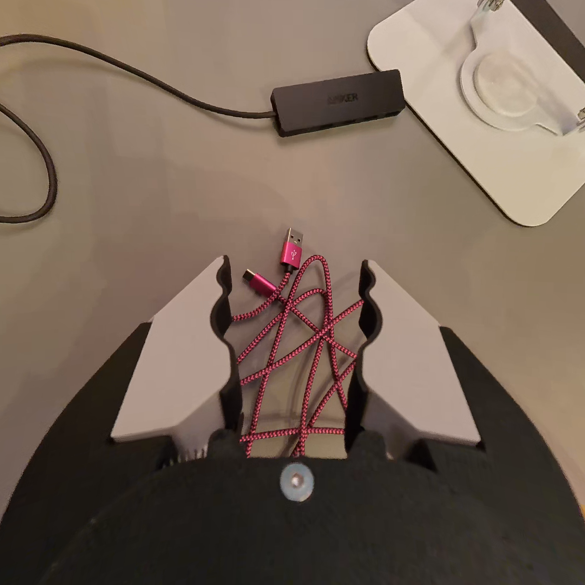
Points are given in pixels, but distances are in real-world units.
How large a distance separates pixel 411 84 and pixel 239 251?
0.209 metres

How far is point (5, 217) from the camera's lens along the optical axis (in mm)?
178

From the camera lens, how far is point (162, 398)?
0.068 meters

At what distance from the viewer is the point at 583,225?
0.821 feet

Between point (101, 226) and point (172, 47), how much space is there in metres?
0.153

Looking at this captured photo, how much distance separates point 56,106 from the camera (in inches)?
7.87

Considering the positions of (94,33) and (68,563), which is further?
(94,33)

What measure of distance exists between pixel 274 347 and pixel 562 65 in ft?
1.254

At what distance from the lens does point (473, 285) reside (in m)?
0.227

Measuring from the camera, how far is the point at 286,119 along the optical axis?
0.210 metres

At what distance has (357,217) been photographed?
0.727ft

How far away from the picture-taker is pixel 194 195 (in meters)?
0.206

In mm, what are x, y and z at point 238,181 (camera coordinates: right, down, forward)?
(-41, -84, 212)

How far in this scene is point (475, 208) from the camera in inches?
9.34

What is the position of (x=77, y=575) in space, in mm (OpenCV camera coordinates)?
(-30, 39, 41)

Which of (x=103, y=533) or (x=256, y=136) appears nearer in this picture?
(x=103, y=533)

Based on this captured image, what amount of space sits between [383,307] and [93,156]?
0.733ft

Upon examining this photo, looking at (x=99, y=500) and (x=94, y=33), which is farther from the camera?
(x=94, y=33)

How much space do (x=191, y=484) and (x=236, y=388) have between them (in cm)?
2.6

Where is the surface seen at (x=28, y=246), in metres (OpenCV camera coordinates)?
(-0.172, -0.030, 0.186)

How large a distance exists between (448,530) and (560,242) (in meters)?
0.301
